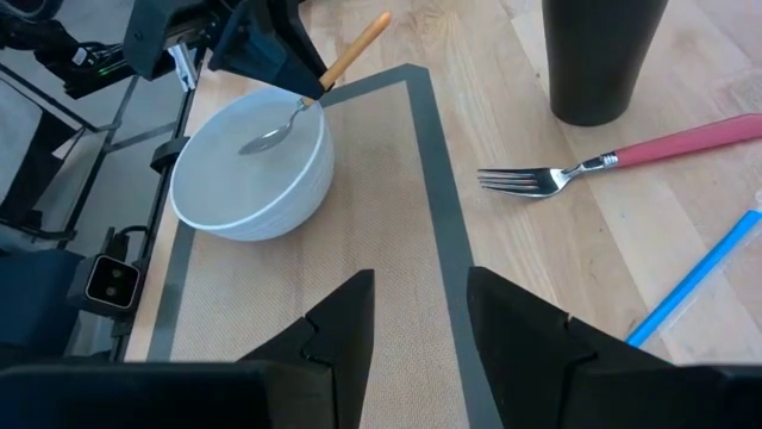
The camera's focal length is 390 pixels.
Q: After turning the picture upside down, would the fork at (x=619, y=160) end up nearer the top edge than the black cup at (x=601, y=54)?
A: Yes.
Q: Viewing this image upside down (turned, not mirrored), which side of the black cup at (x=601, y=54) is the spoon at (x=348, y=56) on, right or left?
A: Right.
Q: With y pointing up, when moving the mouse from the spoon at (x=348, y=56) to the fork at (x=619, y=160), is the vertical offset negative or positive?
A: Negative.
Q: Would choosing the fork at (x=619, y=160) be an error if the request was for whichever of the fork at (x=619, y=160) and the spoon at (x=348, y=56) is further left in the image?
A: Yes.
